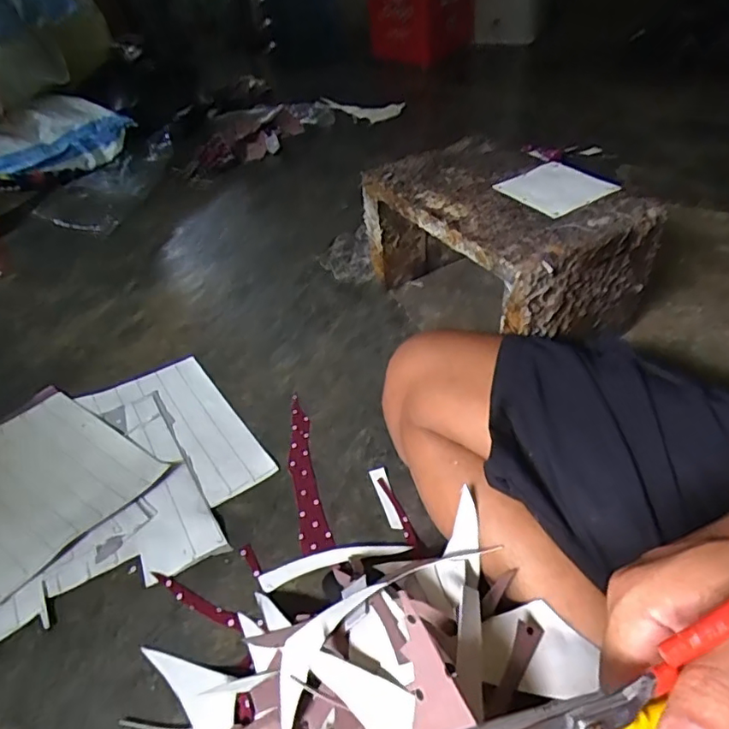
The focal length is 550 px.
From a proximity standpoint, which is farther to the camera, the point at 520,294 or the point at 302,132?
the point at 302,132

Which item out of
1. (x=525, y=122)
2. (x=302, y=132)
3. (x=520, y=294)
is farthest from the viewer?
(x=525, y=122)

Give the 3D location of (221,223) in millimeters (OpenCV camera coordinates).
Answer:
(-273, -268, 1051)

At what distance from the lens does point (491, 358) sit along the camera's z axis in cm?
46.9

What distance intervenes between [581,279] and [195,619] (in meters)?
0.491

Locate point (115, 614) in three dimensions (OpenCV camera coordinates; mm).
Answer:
(-223, 224, 496)

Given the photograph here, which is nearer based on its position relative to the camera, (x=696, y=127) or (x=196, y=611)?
(x=196, y=611)

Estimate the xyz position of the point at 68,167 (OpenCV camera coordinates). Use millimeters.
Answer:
(-629, -420, 1176)

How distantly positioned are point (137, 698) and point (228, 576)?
113mm

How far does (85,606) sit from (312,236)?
675 millimetres

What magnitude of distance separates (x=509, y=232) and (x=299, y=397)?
12.02 inches

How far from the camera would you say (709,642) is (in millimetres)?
190

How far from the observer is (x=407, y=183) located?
683 millimetres

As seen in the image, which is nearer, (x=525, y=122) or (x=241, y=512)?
(x=241, y=512)

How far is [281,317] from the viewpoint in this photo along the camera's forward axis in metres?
0.813

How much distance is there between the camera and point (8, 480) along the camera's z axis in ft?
2.010

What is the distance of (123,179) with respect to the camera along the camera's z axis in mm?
1204

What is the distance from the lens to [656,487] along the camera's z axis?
14.36 inches

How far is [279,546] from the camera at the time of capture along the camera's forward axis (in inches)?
20.69

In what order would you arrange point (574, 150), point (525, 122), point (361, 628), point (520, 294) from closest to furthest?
1. point (361, 628)
2. point (520, 294)
3. point (574, 150)
4. point (525, 122)

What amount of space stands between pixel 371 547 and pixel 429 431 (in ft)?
0.416

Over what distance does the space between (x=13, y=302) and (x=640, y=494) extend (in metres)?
0.993

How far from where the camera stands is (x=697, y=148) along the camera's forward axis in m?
1.091
